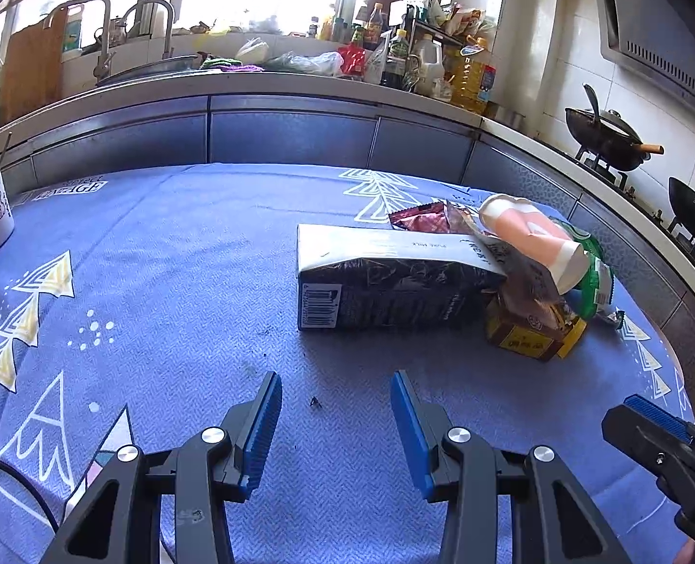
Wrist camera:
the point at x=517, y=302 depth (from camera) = 18.4 centimetres
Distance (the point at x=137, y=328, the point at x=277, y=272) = 10.1 centimetres
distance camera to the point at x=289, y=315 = 17.4 centimetres
